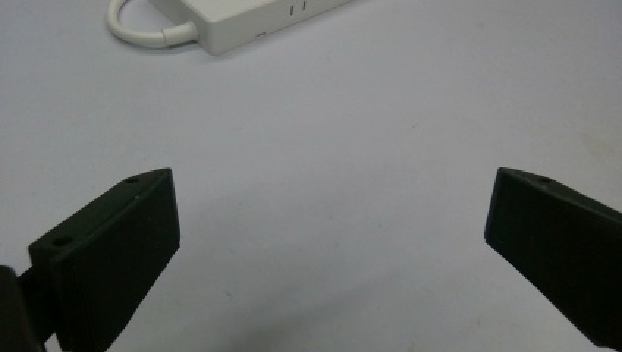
which one closer to camera, pixel (x=113, y=110) or the power strip seen at (x=250, y=22)? Format: JSON -> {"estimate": "pixel (x=113, y=110)"}
Which has more distance from the camera: pixel (x=521, y=166) or pixel (x=232, y=248)? Format: JSON -> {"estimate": "pixel (x=521, y=166)"}
Give me the depth of pixel (x=25, y=241). Use centimeters. Roughly is fine. Format: JSON -> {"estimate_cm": 14}
How far does the power strip seen at (x=250, y=22) sit from pixel (x=94, y=217) (centimeters)? Roughly is fine. Format: JSON -> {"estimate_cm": 19}
I need to know which of pixel (x=454, y=175) and pixel (x=94, y=217) is farther from the camera. Format: JSON -> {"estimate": "pixel (x=454, y=175)"}
Calculate the distance from pixel (x=113, y=110) to pixel (x=232, y=248). Use centimeters. Roughly is fine. Format: JSON -> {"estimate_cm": 11}
Please report the distance between the lens and pixel (x=511, y=16). Use centimeters. Roughly is fine. Format: JSON -> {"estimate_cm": 31}
